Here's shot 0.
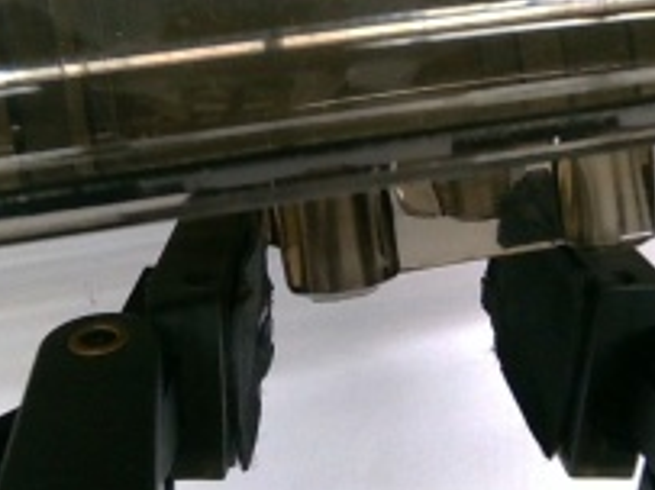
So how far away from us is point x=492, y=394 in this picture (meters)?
0.164 m

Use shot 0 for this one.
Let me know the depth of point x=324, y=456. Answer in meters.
0.159 m

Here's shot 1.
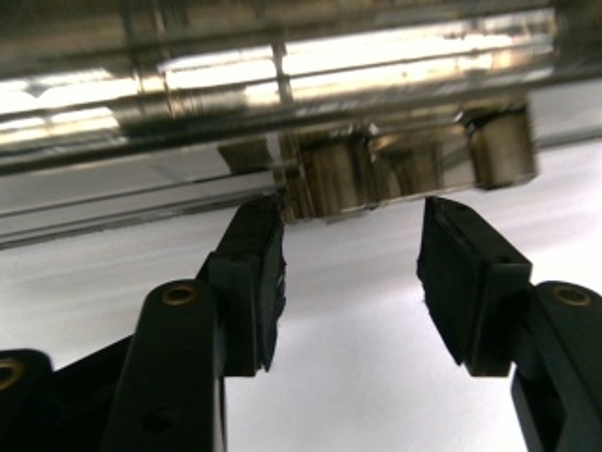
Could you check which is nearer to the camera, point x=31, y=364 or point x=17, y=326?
point x=31, y=364

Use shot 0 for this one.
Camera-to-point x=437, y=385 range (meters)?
0.161 m

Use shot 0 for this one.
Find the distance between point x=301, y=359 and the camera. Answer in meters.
0.155 m

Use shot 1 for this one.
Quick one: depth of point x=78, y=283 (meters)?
0.140 m

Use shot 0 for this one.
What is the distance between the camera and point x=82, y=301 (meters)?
0.145 m

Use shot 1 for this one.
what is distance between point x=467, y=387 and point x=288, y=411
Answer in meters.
0.070 m

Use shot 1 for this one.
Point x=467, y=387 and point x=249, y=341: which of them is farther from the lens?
point x=467, y=387

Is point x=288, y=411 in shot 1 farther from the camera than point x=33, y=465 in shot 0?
yes

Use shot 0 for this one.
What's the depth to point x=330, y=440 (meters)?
0.159 m

